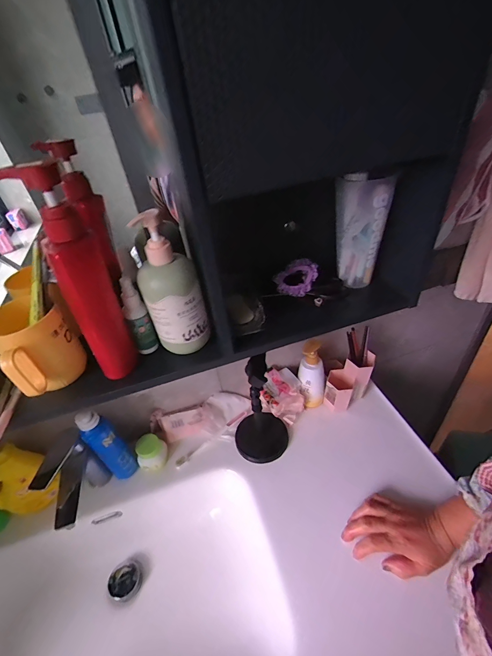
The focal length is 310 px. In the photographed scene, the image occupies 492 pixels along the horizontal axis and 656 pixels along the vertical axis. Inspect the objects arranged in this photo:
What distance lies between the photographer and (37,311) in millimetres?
371

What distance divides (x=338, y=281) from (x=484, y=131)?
303 millimetres

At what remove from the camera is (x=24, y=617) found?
53.6 cm

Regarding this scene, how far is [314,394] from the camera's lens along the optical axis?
26.85 inches

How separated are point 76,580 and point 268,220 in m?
0.759

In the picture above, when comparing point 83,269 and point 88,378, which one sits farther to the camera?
point 88,378

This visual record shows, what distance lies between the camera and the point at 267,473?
645 millimetres

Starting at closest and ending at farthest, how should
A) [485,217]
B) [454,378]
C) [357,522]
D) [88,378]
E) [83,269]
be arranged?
1. [83,269]
2. [88,378]
3. [357,522]
4. [485,217]
5. [454,378]

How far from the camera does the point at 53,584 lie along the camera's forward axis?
585 mm

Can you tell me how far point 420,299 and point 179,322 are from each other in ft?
1.957

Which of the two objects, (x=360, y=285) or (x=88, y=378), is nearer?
(x=88, y=378)

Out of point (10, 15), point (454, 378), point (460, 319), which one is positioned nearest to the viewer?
point (460, 319)

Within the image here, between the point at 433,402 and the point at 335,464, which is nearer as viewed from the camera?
the point at 335,464

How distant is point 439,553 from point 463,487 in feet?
0.330

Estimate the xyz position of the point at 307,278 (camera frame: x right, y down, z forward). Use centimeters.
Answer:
(10.0, -8.1, 50.9)

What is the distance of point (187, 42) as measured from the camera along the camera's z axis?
236 mm

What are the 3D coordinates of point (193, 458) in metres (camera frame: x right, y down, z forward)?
(-0.112, 0.277, 0.668)

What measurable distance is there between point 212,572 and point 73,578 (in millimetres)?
266

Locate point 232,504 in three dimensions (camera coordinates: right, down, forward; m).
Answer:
(-0.028, 0.358, 0.635)

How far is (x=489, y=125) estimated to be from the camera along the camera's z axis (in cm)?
46.0

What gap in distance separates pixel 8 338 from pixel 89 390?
0.135 meters

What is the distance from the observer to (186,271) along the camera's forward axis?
383 mm

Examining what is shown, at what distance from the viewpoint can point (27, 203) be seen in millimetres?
1847
